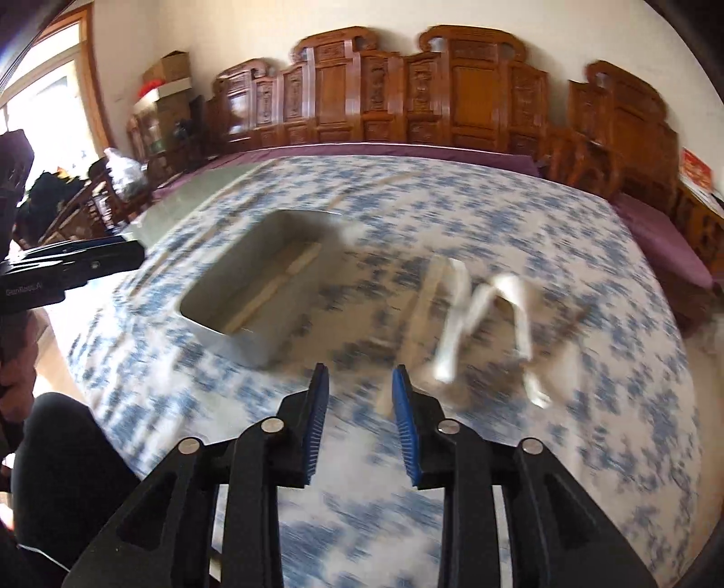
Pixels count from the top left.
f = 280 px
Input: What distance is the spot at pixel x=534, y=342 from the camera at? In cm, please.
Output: About 24 cm
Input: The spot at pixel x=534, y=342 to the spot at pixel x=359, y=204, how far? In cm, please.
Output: About 36 cm
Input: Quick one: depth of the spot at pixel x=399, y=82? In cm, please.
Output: About 100 cm
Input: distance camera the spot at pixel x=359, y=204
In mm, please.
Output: About 470 mm
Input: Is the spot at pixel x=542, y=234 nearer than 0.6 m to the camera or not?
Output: Yes
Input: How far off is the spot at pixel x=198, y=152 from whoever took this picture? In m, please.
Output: About 1.48 m
